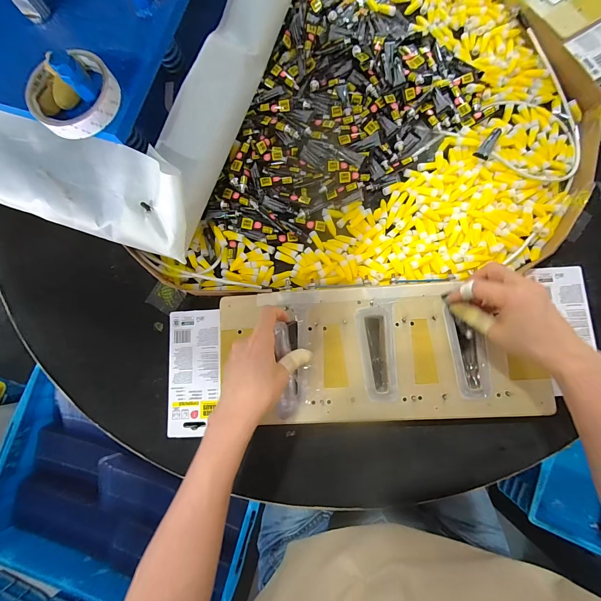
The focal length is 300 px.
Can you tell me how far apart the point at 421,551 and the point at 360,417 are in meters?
0.13

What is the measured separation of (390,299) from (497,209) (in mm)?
206

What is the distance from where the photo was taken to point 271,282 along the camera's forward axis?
42.5 cm

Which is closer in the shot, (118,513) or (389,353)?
(389,353)

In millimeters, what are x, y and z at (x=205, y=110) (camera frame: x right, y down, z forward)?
(-123, -247, 388)

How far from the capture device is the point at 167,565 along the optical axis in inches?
9.64

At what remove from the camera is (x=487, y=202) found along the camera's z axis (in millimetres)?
412

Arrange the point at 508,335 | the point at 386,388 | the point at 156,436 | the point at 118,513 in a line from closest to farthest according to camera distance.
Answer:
the point at 508,335 → the point at 386,388 → the point at 156,436 → the point at 118,513

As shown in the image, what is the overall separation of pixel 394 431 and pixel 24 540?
773mm

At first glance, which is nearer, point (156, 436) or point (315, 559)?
point (315, 559)

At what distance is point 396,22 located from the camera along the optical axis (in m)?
0.48

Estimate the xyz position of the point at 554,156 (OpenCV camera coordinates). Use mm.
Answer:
(364, -206, 427)

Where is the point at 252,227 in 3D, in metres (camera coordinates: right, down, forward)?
(-0.069, -0.104, 0.429)

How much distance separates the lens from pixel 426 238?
0.41 meters

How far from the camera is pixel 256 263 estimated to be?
1.402 ft

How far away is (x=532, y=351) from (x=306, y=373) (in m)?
0.24

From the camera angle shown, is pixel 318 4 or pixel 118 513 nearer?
pixel 318 4

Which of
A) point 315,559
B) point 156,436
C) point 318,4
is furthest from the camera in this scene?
point 318,4

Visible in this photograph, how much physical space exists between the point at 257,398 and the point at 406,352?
193mm

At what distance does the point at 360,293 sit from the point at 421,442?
0.664ft

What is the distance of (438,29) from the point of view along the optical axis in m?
0.47

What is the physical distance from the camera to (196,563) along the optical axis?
0.856 ft

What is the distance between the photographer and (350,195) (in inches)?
17.02
